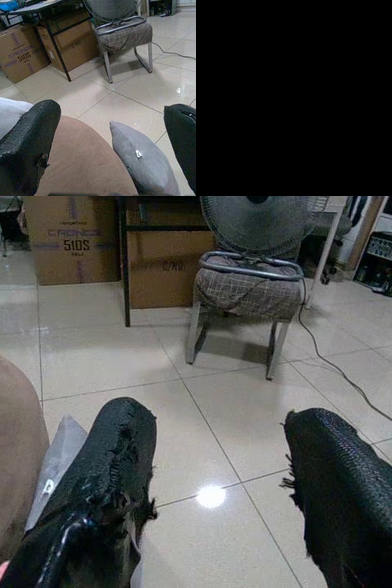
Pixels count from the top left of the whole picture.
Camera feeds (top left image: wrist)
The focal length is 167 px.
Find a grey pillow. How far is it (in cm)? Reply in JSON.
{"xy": [146, 163], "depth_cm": 46.8}
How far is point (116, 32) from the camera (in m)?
1.22
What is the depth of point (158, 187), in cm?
42.3
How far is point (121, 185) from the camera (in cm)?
43.9
